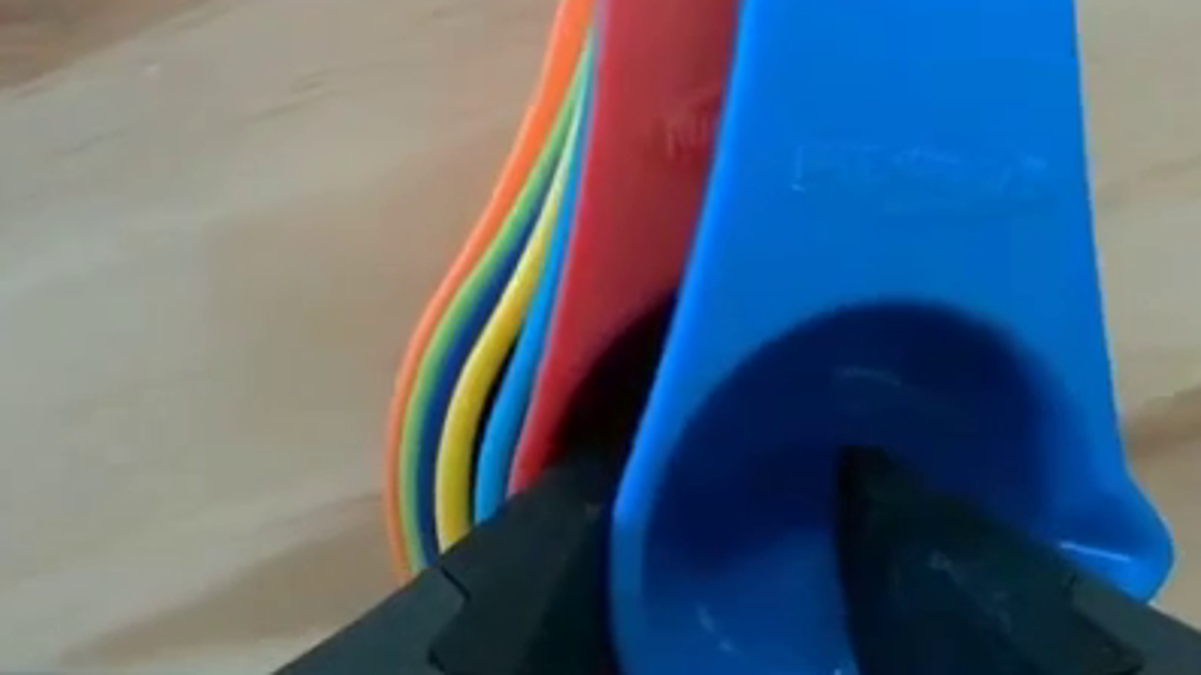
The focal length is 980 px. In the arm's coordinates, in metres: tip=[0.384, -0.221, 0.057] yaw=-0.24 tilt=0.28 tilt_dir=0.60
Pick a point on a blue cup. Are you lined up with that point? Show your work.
Blue cup: at (884, 131)
Spot straight below the gripper: (739, 490)
Error right in the picture ≈ 0.010 m
Error up in the picture ≈ 0.039 m
Picture right, in the arm's axes = (cos(yaw), sin(yaw)) = (cos(-0.24), sin(-0.24)) = (0.971, -0.238)
Picture up, in the arm's axes = (-sin(yaw), cos(yaw)) = (0.238, 0.971)
Move = error right · picture right + error up · picture up = 0.010 · (0.971, -0.238) + 0.039 · (0.238, 0.971) = (0.019, 0.035) m
New position = tip + move = (0.384, -0.221) + (0.019, 0.035) = (0.403, -0.186) m
Distance to move = √(0.019² + 0.035²) = 0.040 m
Lined up (within 0.02 m)? 0.040 ≥ 0.02, so no
